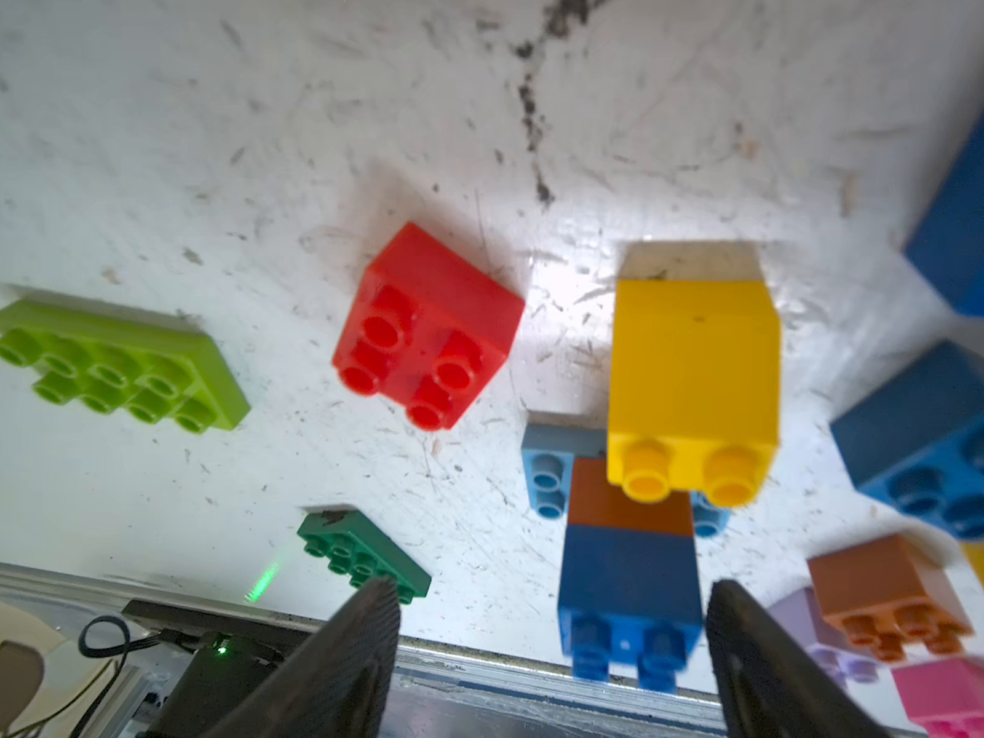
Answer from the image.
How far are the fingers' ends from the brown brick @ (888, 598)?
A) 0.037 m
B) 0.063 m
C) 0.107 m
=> C) 0.107 m
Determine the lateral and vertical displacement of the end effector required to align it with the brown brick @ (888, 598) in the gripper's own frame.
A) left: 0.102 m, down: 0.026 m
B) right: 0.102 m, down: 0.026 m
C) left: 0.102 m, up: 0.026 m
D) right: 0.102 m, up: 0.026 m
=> B) right: 0.102 m, down: 0.026 m
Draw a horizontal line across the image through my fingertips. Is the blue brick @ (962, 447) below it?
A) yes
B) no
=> B) no
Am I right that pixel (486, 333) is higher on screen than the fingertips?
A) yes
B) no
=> A) yes
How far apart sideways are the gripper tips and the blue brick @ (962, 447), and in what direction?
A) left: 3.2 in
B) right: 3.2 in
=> B) right: 3.2 in
